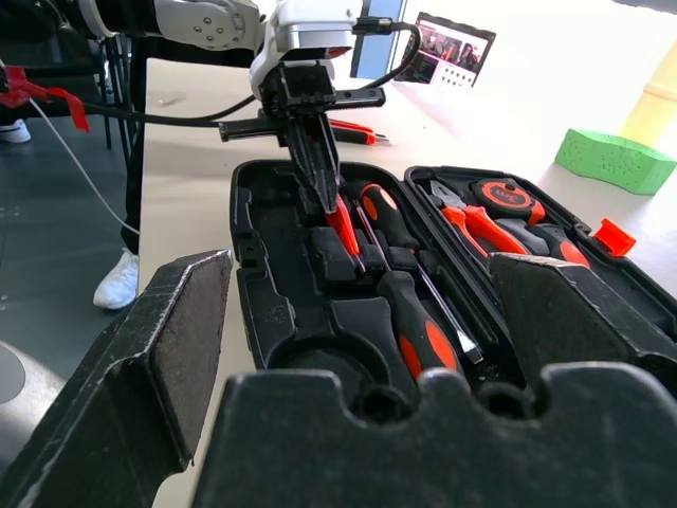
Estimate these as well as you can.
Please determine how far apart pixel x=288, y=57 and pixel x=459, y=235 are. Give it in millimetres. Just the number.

174

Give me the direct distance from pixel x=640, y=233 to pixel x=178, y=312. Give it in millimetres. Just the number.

579

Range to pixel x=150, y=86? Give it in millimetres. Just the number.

588

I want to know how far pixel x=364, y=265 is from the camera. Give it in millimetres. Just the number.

265

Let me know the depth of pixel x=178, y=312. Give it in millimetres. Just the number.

67

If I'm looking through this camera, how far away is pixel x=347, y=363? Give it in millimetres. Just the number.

215

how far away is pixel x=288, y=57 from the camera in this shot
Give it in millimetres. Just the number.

286

